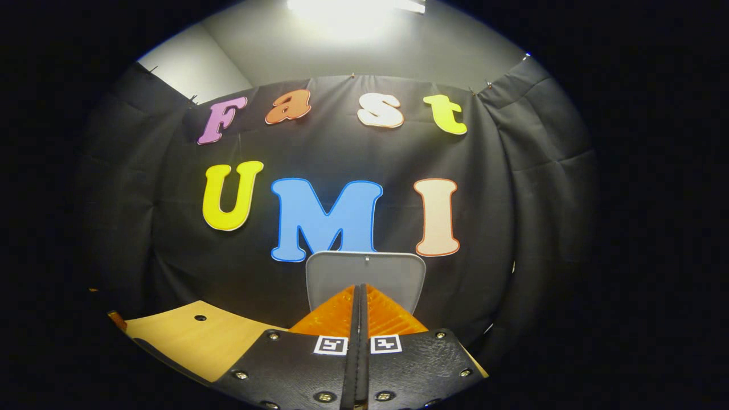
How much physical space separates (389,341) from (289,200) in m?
0.539

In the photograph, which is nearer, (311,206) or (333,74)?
(311,206)

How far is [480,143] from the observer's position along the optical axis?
0.591m

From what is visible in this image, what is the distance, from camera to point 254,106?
0.591 meters

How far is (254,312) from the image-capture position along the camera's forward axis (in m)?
0.485

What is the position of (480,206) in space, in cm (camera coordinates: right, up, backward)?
(44.2, 1.2, -55.7)

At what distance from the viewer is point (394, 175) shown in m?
0.566

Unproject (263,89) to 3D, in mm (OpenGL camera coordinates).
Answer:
(-468, 675, -606)

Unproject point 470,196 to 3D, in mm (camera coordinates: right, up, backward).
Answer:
(398, 56, -565)

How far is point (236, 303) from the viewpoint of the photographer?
48.1cm

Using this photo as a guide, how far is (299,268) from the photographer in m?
0.516

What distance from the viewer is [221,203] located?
528mm

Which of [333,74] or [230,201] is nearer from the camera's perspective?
[230,201]

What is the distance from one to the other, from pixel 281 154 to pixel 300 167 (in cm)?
10.0

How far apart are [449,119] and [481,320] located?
97.4 centimetres

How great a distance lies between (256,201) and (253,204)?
0.60 inches

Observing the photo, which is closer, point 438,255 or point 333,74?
point 438,255

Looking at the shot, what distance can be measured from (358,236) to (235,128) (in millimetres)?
720

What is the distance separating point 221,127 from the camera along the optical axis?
1.836ft

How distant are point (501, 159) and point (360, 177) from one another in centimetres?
61.2

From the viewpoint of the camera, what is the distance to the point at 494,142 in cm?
57.8
